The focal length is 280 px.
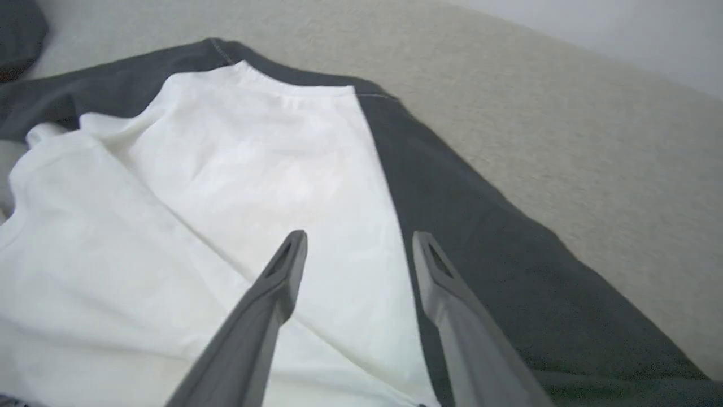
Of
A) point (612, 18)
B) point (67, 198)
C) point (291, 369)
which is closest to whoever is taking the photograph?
point (291, 369)

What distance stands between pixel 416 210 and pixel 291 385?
0.419 feet

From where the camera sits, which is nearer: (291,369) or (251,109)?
(291,369)

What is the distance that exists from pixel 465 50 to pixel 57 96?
0.342 metres

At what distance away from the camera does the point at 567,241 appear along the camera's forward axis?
0.179 m

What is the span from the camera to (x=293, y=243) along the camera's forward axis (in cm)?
10.1

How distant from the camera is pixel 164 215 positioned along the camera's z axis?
0.600 ft

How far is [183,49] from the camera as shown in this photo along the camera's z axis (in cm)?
24.1

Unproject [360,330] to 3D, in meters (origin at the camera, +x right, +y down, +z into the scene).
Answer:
(0.001, 0.076, 0.165)

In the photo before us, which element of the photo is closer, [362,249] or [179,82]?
[362,249]

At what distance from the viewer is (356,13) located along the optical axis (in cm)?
26.8

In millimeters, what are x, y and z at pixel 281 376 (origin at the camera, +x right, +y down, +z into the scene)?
(-43, 97, 155)

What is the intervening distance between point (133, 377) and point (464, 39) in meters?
0.356

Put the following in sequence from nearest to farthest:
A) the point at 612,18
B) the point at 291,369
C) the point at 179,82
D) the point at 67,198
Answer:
the point at 291,369
the point at 67,198
the point at 179,82
the point at 612,18

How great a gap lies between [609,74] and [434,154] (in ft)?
0.646

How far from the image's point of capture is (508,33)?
260 mm

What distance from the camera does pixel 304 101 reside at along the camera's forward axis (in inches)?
8.62

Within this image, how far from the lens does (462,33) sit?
258mm

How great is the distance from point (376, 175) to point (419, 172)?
0.098ft

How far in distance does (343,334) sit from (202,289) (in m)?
0.088

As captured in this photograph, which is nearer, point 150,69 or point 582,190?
point 582,190

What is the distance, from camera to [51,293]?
6.19 inches

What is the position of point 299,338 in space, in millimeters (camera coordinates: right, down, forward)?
(-34, 79, 161)
